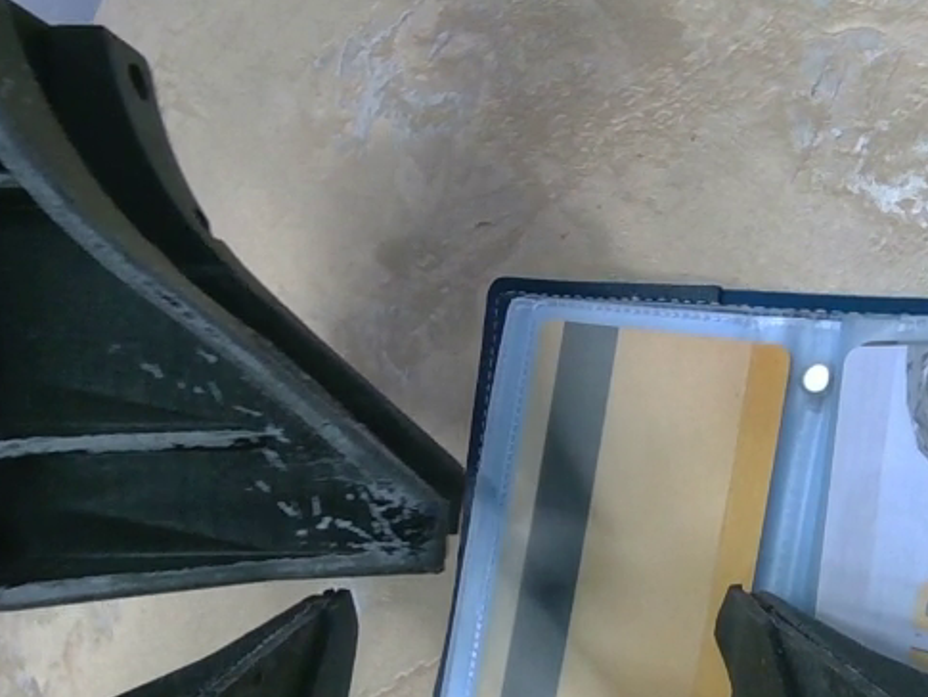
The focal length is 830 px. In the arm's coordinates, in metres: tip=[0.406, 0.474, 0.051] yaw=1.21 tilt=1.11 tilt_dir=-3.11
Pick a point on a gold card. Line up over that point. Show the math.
Gold card: at (653, 403)
Going straight down, the gripper lands at: (609, 570)
Error right in the picture ≈ 0.011 m
Error up in the picture ≈ 0.033 m
Picture right, in the arm's axes = (cos(yaw), sin(yaw)) = (cos(1.21), sin(1.21)) = (0.353, 0.936)
Picture up, in the arm's axes = (-sin(yaw), cos(yaw)) = (-0.936, 0.353)
Move = error right × picture right + error up × picture up = 0.011 × (0.353, 0.936) + 0.033 × (-0.936, 0.353) = (-0.027, 0.022) m
Target = tip + move = (0.406, 0.474) + (-0.027, 0.022) = (0.379, 0.496) m
Distance to move = √((-0.027)² + 0.022²) = 0.035 m
Already lined up (within 0.02 m)? 0.035 ≥ 0.02, so no
